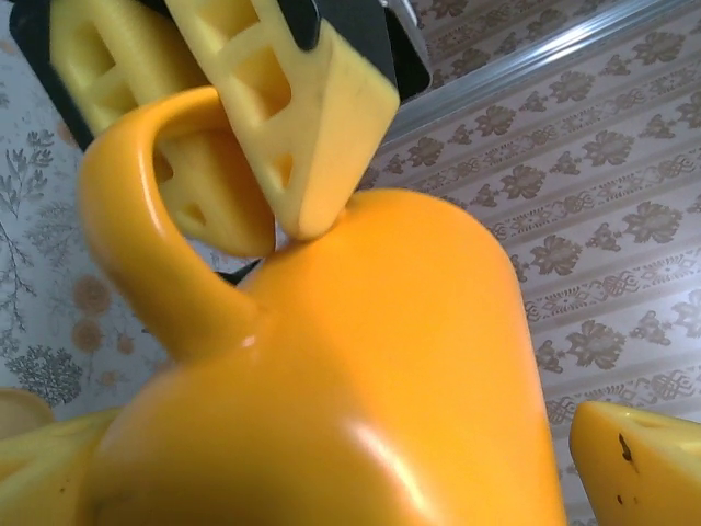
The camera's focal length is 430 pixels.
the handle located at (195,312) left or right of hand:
left
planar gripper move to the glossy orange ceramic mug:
left: 1 millimeter, then up: 37 millimeters
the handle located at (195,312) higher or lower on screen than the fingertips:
higher
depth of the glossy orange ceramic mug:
51 millimeters
